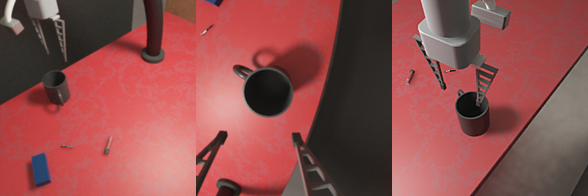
distance camera to the spot at pixel (279,41):
246 mm
the bolt at pixel (206,30) to the mug at pixel (265,89) straight line:
190 mm
farthest of the bolt at pixel (206,30) and the spot at pixel (341,95):
The spot at pixel (341,95)
the mug at pixel (265,89) depth (from camera):
267 mm
the spot at pixel (382,51) → the spot at pixel (341,95) length:
341 mm
Distance (the spot at pixel (298,63), the spot at pixel (208,119)):
253 mm
the spot at pixel (208,119) z-depth:
285 mm
depth separation the spot at pixel (298,63) to the spot at pixel (382,51):
131 mm
